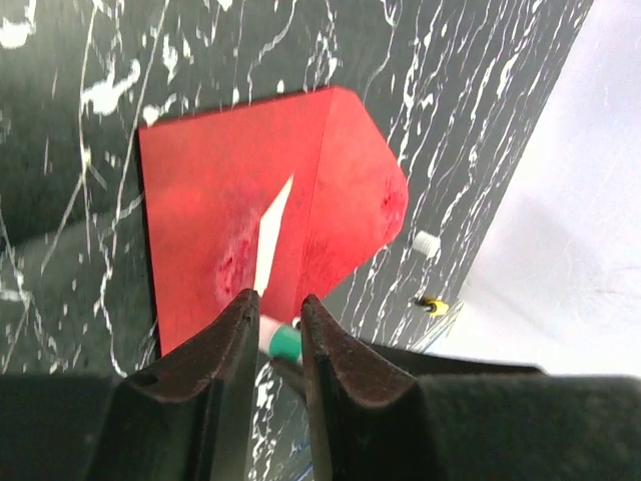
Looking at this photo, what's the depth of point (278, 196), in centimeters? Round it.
22 centimeters

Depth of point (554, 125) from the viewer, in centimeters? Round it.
66 centimeters

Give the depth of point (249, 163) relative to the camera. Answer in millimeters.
196 millimeters

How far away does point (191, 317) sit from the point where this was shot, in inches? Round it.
8 inches

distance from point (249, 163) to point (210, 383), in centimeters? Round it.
14 centimeters

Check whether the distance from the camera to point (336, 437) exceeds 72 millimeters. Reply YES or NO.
NO

